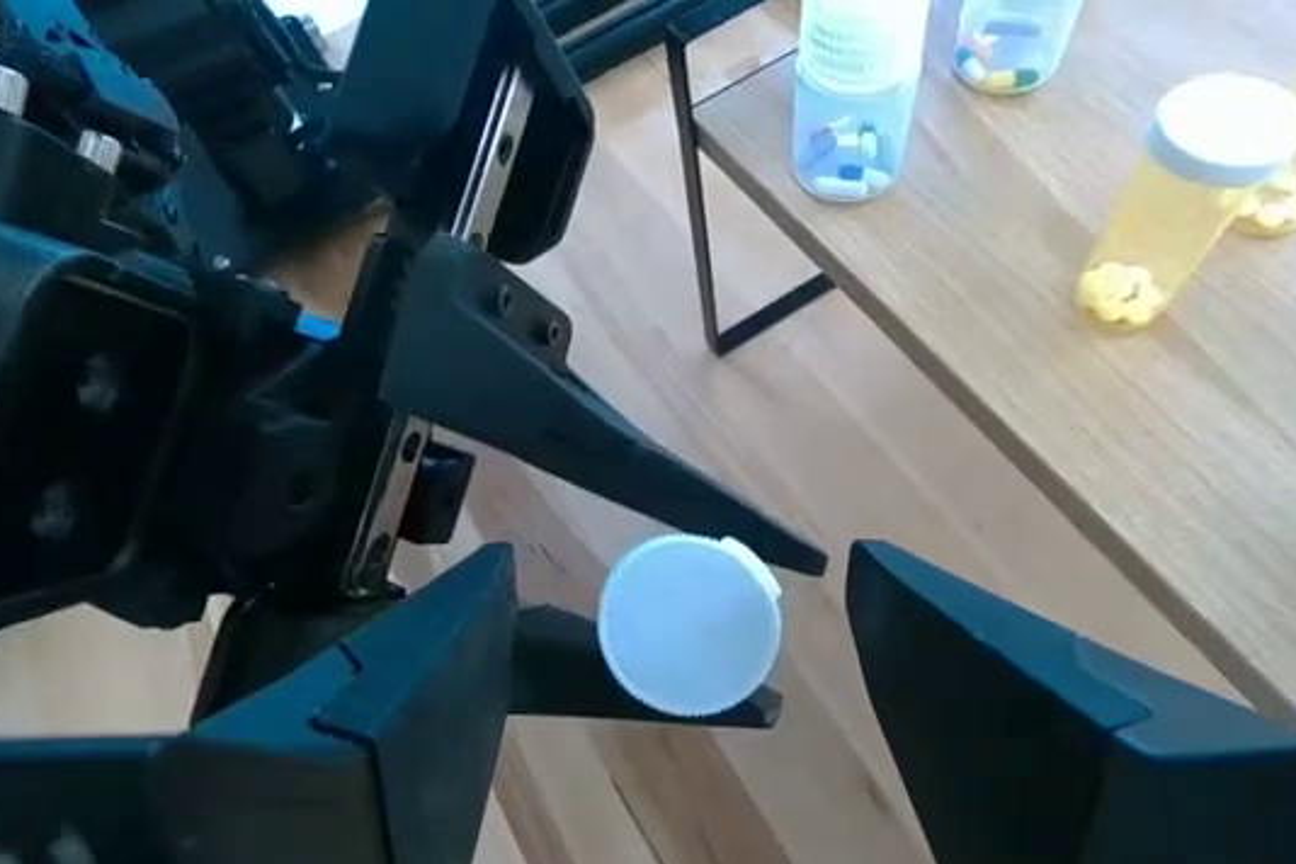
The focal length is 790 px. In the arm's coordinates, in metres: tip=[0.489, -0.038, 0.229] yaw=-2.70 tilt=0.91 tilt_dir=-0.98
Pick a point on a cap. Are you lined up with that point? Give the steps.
Cap: pixel (690, 627)
Spot straight below the gripper: (699, 577)
Gap right in the picture ≈ -0.002 m
Gap up in the picture ≈ -0.006 m
Picture right, in the arm's axes = (cos(yaw), sin(yaw)) = (cos(-2.70), sin(-2.70)) = (-0.904, -0.427)
Picture up, in the arm's axes = (-sin(yaw), cos(yaw)) = (0.427, -0.904)
Move = gap right × picture right + gap up × picture up = -0.002 × (-0.904, -0.427) + (-0.006) × (0.427, -0.904) = (-0.001, 0.006) m
Goal = tip + move = (0.489, -0.038) + (-0.001, 0.006) = (0.488, -0.032) m
Distance to move = √((-0.001)² + 0.006²) = 0.006 m
Lined up (within 0.02 m)? 0.006 < 0.02, so yes
